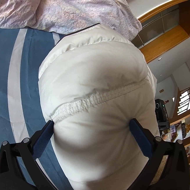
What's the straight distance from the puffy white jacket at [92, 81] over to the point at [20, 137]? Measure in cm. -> 14 centimetres
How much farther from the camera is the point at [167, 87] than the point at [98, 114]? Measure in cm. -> 305 centimetres
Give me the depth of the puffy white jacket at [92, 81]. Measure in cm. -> 9 centimetres
